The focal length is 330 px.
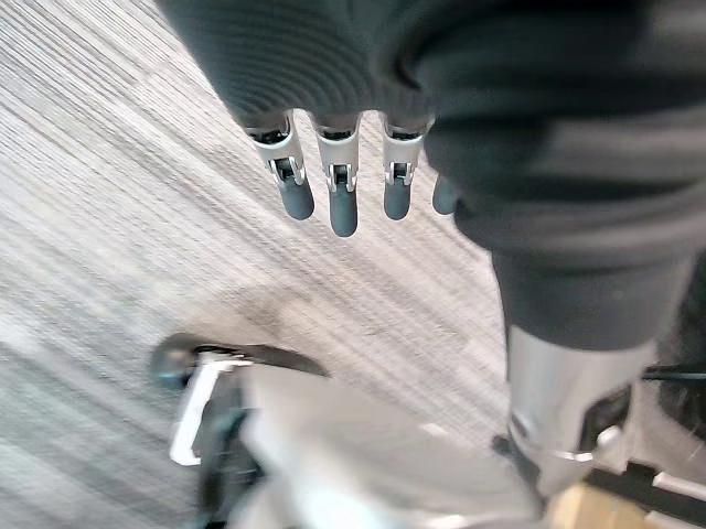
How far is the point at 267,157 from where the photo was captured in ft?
0.458

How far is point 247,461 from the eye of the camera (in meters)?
0.140

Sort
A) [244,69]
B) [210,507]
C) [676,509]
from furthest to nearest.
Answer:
[676,509], [210,507], [244,69]

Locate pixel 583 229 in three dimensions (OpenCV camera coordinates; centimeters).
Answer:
(3.0, -0.6, 4.5)

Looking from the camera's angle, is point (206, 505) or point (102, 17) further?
point (102, 17)

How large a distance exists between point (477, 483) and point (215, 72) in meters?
0.140

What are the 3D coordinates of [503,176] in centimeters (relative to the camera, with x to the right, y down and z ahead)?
(1.9, -1.3, 4.6)

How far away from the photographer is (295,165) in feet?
0.488

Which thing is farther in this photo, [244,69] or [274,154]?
[274,154]

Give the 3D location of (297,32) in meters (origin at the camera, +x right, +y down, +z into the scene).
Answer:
(-0.011, -0.041, 0.056)

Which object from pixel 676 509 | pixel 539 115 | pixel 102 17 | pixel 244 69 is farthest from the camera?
pixel 102 17

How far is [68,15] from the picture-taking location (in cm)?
40.2

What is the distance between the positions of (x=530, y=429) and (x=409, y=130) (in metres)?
0.095

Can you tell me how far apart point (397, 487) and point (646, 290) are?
0.316 feet

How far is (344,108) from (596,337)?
0.231 ft

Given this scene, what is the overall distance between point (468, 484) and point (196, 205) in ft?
1.429

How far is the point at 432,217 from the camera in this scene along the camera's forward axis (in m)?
0.532

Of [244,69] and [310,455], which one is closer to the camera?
[244,69]

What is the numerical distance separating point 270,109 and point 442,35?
0.056m

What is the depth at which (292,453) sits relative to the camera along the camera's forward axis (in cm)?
12.5

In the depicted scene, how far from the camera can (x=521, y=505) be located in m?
0.105

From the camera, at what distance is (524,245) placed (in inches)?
1.95

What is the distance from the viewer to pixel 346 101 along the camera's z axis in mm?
77
